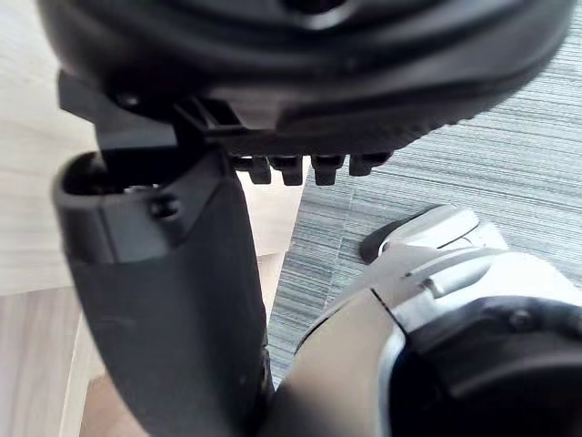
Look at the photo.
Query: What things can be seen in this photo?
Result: Black robot parts, a white and grey robot body with a foot, a pale wooden surface and a grey streaked floor are in view.
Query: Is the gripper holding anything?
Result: Nothing that can be seen
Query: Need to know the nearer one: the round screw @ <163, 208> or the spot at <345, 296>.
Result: the round screw @ <163, 208>
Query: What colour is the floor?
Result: The floor is grey with fine streaks.
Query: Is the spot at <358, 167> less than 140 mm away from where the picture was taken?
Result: yes
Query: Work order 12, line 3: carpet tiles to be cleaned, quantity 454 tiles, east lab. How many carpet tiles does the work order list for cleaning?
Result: The work order lists 454 tiles.
